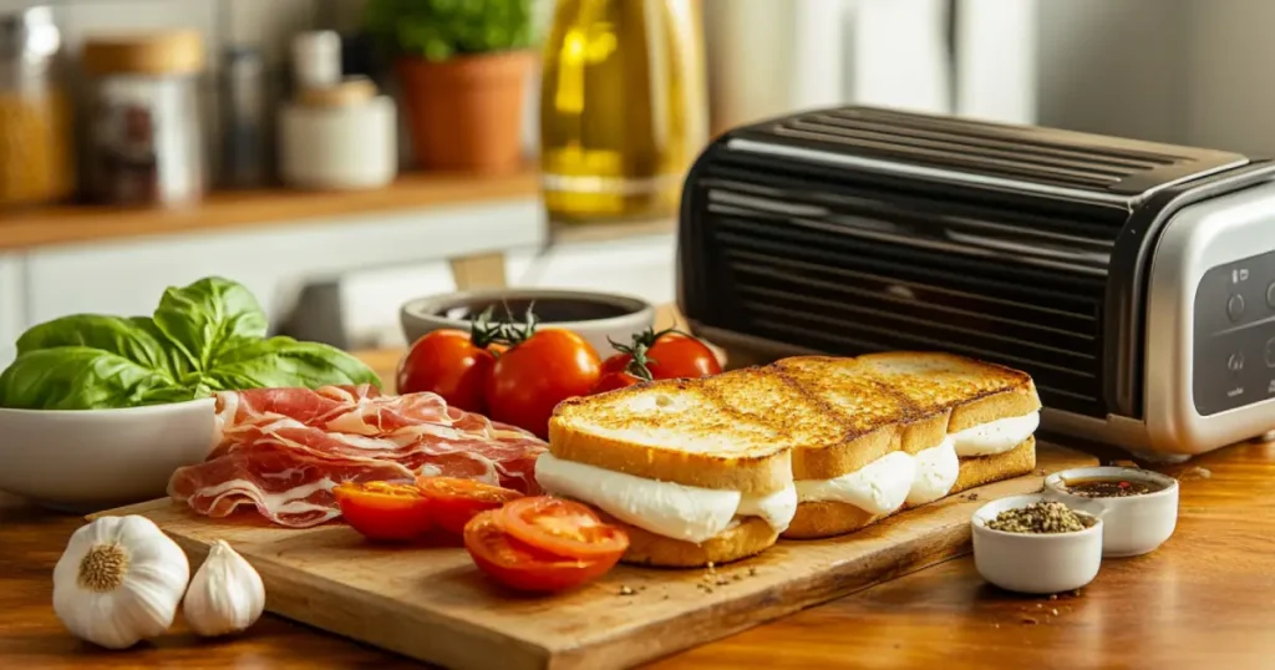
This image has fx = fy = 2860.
Straight-line distance, the red tomato at (527, 559) to the glass jar with lid at (146, 117)? (in meters) Answer in a sentence. Measured in 3D, the distance from the red tomato at (527, 559) to the glass jar with lid at (146, 117) is 1.30 m.
Tell me the distance from the camera to the glass jar with lid at (146, 117). (in meters) Answer in a sentence. From the viewpoint of this photo, the glass jar with lid at (146, 117) is 2.33 m away.
i need the depth for the golden toasted bread slice at (672, 436)
(in meters) Answer in a sentence. Seen from the camera, the golden toasted bread slice at (672, 436) lies at a depth of 1.20 m.
How far does the toasted sandwich at (785, 450) sit from the golden toasted bread slice at (672, 436)? (in meters) Answer in a sentence. Taking depth into account, the golden toasted bread slice at (672, 436) and the toasted sandwich at (785, 450) are 0.05 m apart.
Depth check: which is nearer the camera, the melted mozzarella cheese at (660, 500) or point (803, 204)? Answer in a sentence. When the melted mozzarella cheese at (660, 500) and point (803, 204) are compared by distance to the camera, the closer is the melted mozzarella cheese at (660, 500).
